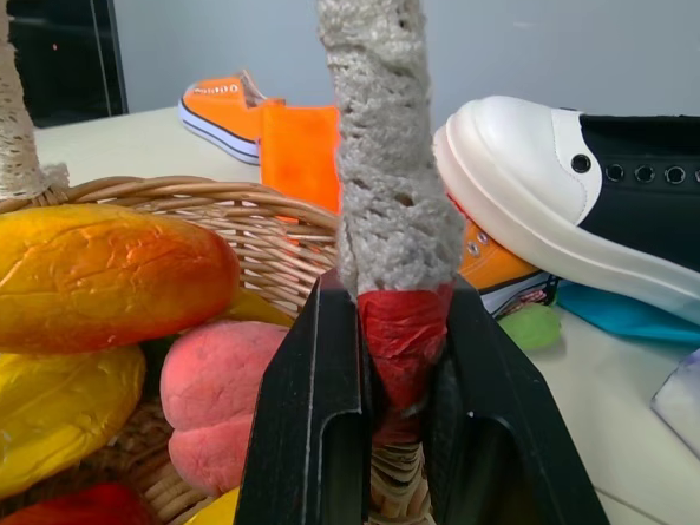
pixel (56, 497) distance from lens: 15.8 centimeters
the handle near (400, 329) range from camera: 6.2 centimeters
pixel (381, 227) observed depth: 6.2 centimeters
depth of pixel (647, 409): 26.3 centimeters
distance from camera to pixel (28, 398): 15.2 centimeters
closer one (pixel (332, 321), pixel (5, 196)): Pixel (332, 321)
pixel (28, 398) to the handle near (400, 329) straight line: 15.0 centimeters
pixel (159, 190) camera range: 21.2 centimeters
